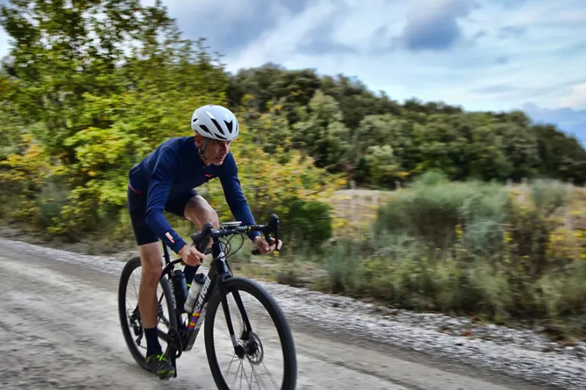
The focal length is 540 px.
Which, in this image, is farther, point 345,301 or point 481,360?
point 345,301

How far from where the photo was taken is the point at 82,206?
488 inches

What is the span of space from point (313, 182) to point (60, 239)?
6076mm

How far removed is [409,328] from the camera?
609 centimetres

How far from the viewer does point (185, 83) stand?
12455 millimetres

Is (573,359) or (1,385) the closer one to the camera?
(1,385)

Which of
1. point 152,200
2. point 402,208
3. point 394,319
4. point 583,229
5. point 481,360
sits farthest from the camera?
point 402,208

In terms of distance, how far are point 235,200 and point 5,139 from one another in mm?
12831

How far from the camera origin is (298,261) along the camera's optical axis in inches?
383

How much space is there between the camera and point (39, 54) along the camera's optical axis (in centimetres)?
1251

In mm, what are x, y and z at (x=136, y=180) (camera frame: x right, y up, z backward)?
(-1207, 116, -4133)

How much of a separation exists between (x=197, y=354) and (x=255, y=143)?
7.32 m

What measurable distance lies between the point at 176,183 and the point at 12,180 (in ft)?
45.7

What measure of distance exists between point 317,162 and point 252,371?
29.8 ft

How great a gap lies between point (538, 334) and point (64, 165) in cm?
1095

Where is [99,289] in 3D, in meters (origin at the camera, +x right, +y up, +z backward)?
(-2.67, -1.30, -7.29)

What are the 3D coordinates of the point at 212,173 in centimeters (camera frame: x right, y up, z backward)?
(-60, 16, -401)

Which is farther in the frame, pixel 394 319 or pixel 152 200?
pixel 394 319

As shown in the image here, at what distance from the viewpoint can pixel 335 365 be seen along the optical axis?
4.64 meters

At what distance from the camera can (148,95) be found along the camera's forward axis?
11860 mm

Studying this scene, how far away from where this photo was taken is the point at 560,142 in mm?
26643

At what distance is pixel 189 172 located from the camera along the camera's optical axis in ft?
12.8

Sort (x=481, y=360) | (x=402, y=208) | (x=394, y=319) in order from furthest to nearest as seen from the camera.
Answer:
(x=402, y=208), (x=394, y=319), (x=481, y=360)
